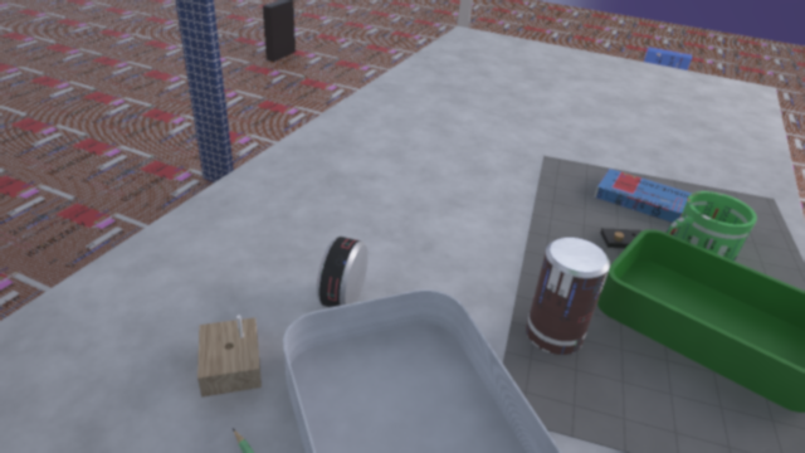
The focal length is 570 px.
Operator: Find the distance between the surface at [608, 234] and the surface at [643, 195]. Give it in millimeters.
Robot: 129 millimeters
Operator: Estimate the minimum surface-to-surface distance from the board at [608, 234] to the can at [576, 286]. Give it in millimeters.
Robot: 185 millimeters
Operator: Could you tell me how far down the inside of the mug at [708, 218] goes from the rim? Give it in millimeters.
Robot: 77 millimeters
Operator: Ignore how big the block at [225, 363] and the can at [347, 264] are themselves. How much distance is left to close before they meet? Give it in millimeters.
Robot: 72 millimeters
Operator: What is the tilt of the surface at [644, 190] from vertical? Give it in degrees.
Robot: 90 degrees
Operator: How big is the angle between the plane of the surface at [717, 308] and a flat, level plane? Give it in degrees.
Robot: 0 degrees
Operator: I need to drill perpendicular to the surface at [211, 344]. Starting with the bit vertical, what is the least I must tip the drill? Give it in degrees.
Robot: 0 degrees
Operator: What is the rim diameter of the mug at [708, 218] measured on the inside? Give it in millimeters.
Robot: 78 millimeters
